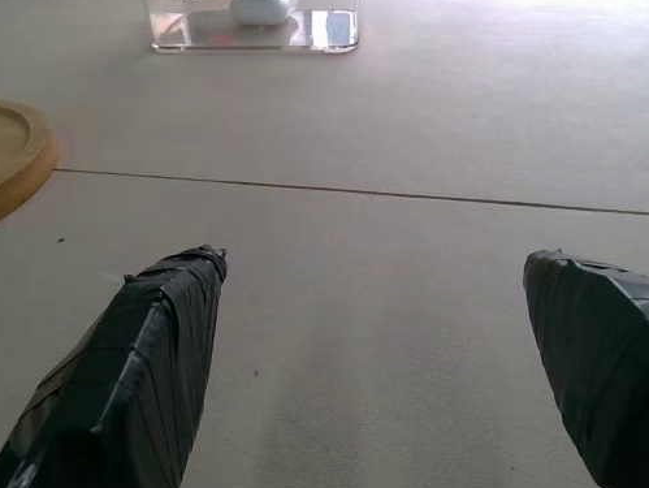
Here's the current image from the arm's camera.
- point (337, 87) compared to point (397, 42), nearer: point (337, 87)
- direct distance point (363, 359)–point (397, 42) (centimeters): 29
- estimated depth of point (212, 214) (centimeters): 21
